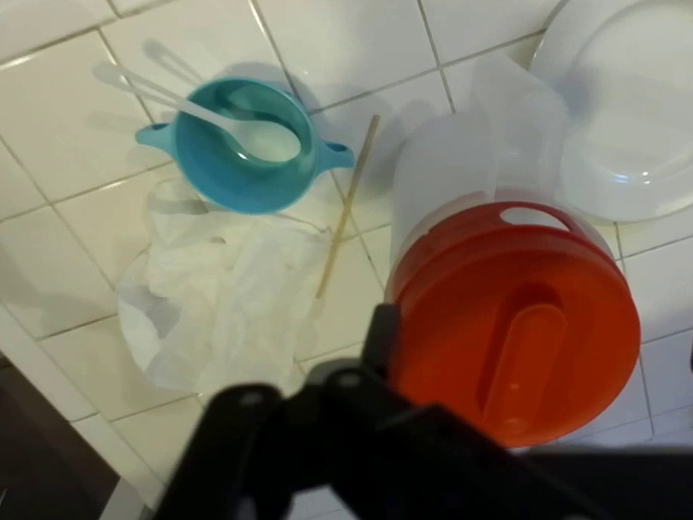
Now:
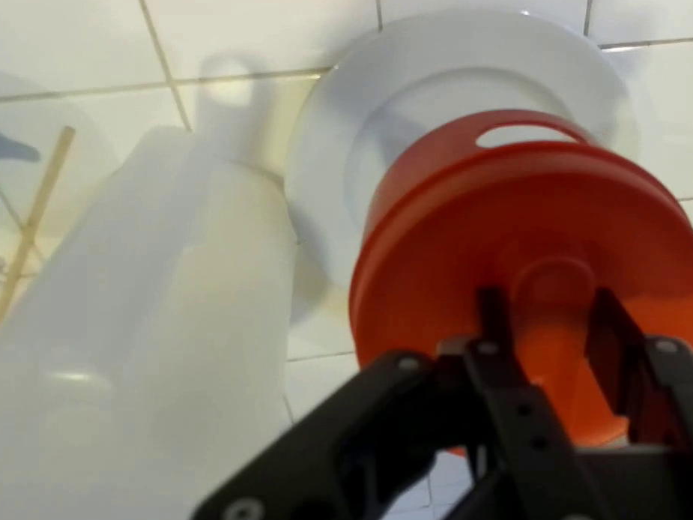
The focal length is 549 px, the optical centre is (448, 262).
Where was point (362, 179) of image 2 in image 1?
[572, 110]
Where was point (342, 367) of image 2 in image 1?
hidden
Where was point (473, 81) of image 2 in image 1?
[645, 13]
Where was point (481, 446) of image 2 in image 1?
on the gripper
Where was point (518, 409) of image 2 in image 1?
on the gripper
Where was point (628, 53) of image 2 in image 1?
out of view
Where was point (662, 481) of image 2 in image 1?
on the gripper
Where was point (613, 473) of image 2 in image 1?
on the gripper
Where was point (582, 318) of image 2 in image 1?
moved
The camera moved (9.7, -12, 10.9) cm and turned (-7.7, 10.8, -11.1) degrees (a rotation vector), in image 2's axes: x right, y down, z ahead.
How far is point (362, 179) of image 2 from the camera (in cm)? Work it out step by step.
Same point in image 1: (572, 110)
Lens distortion: small
Without the rotation = (572, 110) rotated by (7.7, -10.8, 11.1) degrees = (504, 51)
Parallax in x = 504 - 362 = 142 px
Pixels from centre = 504 - 448 = 56 px
Depth = (focal length * move right - pixels from centre * move ahead) / parallax = (549 * 9.7 - 56 * 10.9) / 142 = (5325.3 - 610.4) / 142 = 4714.9 / 142 = 33.2 cm
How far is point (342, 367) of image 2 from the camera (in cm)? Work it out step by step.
Same point in image 1: hidden, so can't triangulate
Estimated depth: about 44.7 cm
